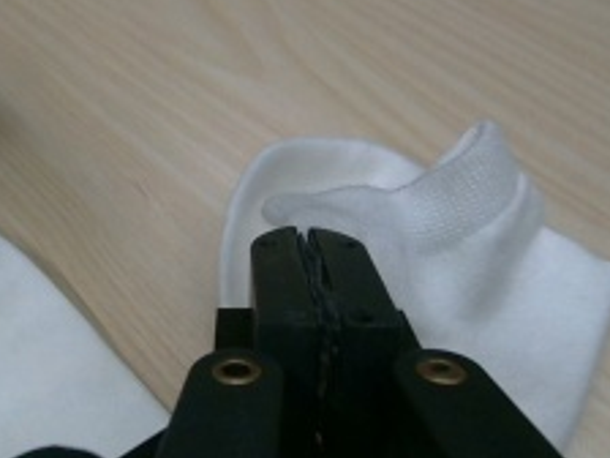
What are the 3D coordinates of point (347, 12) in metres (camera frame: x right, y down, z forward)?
(0.015, -0.079, 0.219)

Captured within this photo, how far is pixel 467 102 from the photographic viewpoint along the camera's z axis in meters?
0.20

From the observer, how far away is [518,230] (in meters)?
0.17

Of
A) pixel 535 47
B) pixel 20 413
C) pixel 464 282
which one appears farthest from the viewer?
pixel 535 47

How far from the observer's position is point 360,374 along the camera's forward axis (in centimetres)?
7.8

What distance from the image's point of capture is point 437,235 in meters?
0.16

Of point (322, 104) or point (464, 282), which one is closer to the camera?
point (464, 282)

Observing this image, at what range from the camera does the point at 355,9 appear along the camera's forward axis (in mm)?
220

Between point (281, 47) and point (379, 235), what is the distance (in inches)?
3.35

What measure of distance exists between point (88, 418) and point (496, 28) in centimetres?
18.8

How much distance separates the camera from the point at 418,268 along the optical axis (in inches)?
6.25

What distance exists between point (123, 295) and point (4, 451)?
46 mm

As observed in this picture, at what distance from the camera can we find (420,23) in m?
0.22

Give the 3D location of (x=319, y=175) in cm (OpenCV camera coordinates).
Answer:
(0.4, -1.5, 17.5)

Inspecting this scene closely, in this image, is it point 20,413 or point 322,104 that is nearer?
point 20,413

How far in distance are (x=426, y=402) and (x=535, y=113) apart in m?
0.16

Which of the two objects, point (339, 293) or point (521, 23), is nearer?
point (339, 293)

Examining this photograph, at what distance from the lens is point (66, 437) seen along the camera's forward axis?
0.13 m

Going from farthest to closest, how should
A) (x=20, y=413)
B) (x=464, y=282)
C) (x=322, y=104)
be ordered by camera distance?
(x=322, y=104), (x=464, y=282), (x=20, y=413)

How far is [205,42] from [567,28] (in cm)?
13.1

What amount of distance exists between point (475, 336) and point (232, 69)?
115mm

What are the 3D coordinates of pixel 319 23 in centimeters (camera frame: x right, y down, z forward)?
(0.5, -7.4, 21.5)

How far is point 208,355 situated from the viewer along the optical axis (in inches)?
2.88
